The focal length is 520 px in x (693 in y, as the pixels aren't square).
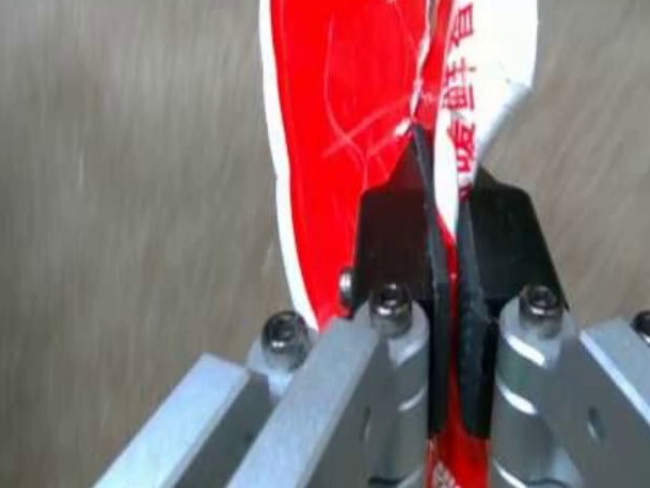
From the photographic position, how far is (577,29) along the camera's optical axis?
304 mm

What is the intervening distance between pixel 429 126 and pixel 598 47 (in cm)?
23.6

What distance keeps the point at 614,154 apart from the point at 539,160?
0.044 meters

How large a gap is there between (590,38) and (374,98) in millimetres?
234

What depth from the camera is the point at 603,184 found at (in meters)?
0.270

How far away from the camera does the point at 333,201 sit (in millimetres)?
150

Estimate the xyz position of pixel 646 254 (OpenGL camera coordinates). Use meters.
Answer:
(0.172, -0.005, -0.256)

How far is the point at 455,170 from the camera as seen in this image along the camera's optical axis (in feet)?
0.367

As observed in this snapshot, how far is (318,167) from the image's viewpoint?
0.503 ft

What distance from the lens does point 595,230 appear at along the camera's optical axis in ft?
0.862

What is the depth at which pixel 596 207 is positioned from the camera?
0.266m

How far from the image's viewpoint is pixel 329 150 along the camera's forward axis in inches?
5.94

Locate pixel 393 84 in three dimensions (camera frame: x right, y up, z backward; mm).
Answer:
(18, 32, -134)

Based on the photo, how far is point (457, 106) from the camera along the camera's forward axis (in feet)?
0.360

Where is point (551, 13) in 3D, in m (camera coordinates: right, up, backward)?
(0.146, 0.112, -0.310)
